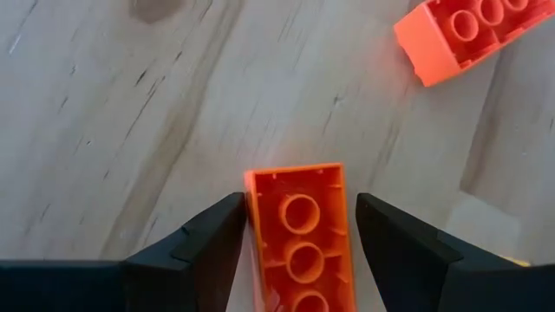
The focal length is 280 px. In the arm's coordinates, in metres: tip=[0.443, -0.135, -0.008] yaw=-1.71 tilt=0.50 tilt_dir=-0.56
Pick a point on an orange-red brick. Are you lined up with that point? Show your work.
Orange-red brick: pixel (302, 247)
Where the gripper would land: (305, 207)
Offset right in the image: about -0.005 m
Offset up in the image: about -0.012 m
Image right, in the arm's axes = (cos(yaw), sin(yaw)) = (cos(-1.71), sin(-1.71)) = (-0.139, -0.990)
Image up, in the arm's axes = (-sin(yaw), cos(yaw)) = (0.990, -0.139)
Move = offset right * image right + offset up * image up = -0.005 * (-0.139, -0.990) + (-0.012) * (0.990, -0.139) = (-0.011, 0.007) m
New position = tip + move = (0.443, -0.135) + (-0.011, 0.007) = (0.432, -0.128) m
Distance to move = sqrt((-0.011)^2 + 0.007^2) = 0.013 m
Lined up (within 0.02 m)? 0.013 < 0.02, so yes
